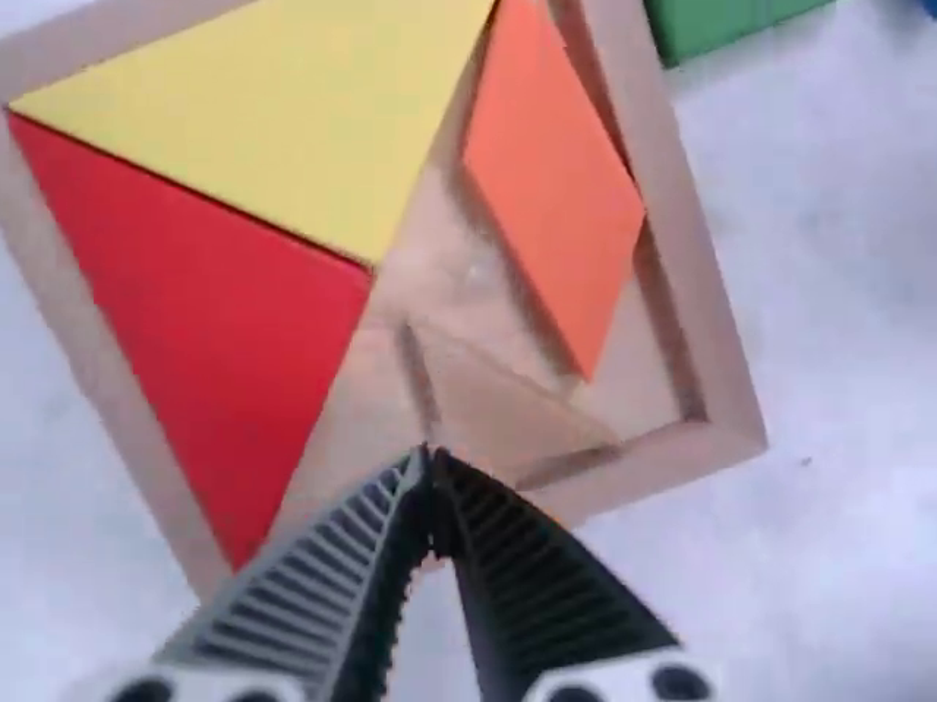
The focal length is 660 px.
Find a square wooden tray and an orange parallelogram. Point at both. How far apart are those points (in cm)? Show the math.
Square wooden tray: at (706, 383), depth ≈ 12.8 cm
Orange parallelogram: at (555, 192), depth ≈ 11.8 cm
Difference across the image ≈ 4.6 cm
Depth difference = 12.8 − 11.8 = 1.0 cm
Distance = √(difference across the image² + depth difference²) = √(4.6² + 1.0²) = 4.7 cm
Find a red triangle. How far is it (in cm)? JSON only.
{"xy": [207, 323], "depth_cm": 12.0}
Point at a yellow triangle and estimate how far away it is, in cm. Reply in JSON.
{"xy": [295, 103], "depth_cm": 11.1}
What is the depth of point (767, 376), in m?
0.133
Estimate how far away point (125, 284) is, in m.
0.118
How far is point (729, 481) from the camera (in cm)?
13.9
